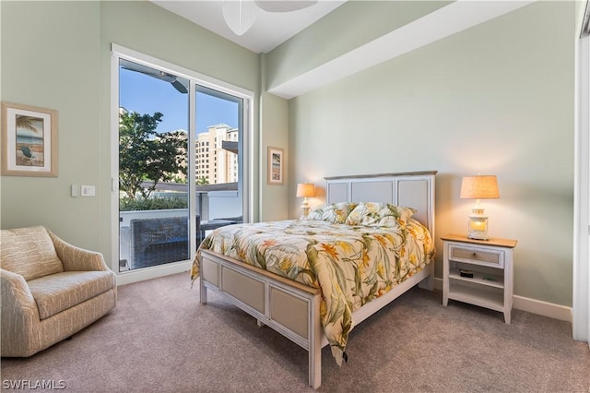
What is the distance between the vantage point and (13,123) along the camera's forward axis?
2.43 meters

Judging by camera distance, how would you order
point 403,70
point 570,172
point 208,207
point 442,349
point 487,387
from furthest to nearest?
point 208,207 > point 403,70 > point 570,172 > point 442,349 > point 487,387

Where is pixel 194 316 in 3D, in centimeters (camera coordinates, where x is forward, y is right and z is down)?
(239, -94, 113)

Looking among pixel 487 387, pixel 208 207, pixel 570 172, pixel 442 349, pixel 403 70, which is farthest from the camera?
pixel 208 207

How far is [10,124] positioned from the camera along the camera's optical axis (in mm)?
2410

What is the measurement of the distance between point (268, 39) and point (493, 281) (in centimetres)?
446

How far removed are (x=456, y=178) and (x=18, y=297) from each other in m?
4.03

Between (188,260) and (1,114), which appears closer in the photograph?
(1,114)

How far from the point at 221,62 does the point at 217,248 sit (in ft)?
10.4

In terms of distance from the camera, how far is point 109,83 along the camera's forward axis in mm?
3066

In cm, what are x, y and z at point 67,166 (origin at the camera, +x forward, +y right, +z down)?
(275, -245, -32)

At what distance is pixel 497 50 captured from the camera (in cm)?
267

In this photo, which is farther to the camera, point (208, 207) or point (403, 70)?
point (208, 207)

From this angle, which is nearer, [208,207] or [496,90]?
[496,90]

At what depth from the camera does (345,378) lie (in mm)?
1596

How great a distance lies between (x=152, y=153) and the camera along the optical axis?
3580 millimetres

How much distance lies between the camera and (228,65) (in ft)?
13.9

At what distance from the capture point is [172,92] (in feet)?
12.4

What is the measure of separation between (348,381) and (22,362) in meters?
2.19

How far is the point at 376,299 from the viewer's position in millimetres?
2068

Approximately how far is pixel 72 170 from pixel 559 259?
498 cm

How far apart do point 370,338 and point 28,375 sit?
91.5 inches

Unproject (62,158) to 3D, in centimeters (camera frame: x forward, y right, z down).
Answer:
(271, -247, -41)
